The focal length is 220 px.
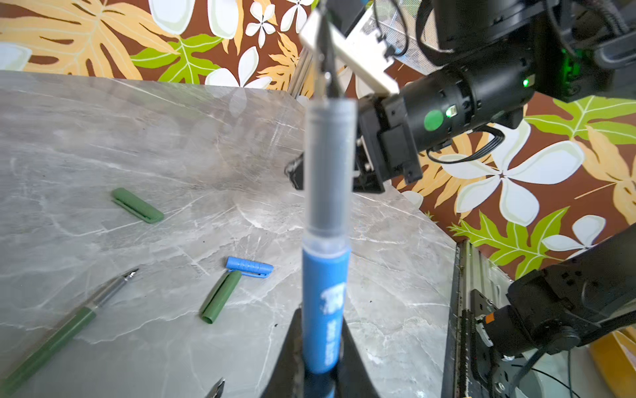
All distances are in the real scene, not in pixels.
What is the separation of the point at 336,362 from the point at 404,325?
1.112ft

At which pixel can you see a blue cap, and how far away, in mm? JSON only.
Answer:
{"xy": [249, 267], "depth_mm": 277}

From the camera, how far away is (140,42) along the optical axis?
406mm

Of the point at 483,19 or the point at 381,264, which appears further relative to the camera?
the point at 381,264

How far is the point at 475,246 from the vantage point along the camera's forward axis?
2.143ft

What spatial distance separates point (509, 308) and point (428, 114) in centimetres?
37.8

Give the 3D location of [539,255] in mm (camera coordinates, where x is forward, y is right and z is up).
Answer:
(577, 575, -143)

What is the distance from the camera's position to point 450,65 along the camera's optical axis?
0.180m

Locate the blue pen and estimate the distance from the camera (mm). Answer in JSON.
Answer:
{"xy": [325, 302], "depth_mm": 54}

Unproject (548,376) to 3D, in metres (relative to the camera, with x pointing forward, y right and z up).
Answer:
(0.421, 0.436, -0.317)

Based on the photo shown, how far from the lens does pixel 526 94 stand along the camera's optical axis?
173 mm

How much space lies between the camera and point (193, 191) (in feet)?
1.063

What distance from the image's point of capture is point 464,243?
0.644 m

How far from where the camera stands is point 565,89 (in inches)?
6.35

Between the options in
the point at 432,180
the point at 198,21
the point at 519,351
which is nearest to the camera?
the point at 519,351

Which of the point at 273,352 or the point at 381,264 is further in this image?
the point at 381,264

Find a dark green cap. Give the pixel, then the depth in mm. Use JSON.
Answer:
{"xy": [222, 296], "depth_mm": 241}

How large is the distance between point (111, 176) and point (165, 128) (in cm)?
13.2

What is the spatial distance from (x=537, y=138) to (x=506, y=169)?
8.4cm

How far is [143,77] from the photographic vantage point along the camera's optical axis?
44.5cm
